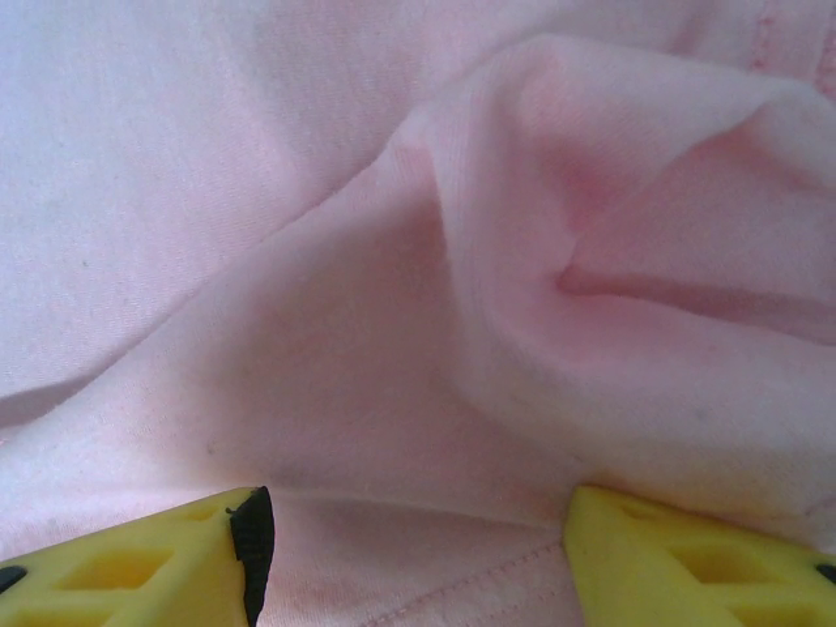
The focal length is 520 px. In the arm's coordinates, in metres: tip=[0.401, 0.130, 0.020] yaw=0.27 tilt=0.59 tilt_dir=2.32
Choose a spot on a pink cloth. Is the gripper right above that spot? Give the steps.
Pink cloth: at (425, 267)
Spot straight below the gripper: (424, 510)
Gap right in the picture ~ 0.002 m
Gap up in the picture ~ 0.045 m
Picture right, in the arm's axes = (cos(yaw), sin(yaw)) = (cos(0.27), sin(0.27)) = (0.964, 0.267)
Picture up, in the arm's axes = (-sin(yaw), cos(yaw)) = (-0.267, 0.964)
Move = gap right * picture right + gap up * picture up = 0.002 * (0.964, 0.267) + 0.045 * (-0.267, 0.964) = (-0.010, 0.044) m
Goal = tip + move = (0.401, 0.130) + (-0.010, 0.044) = (0.391, 0.174) m
Distance to move = sqrt((-0.010)**2 + 0.044**2) = 0.045 m
Lined up (within 0.02 m)? 0.045 >= 0.02, so no
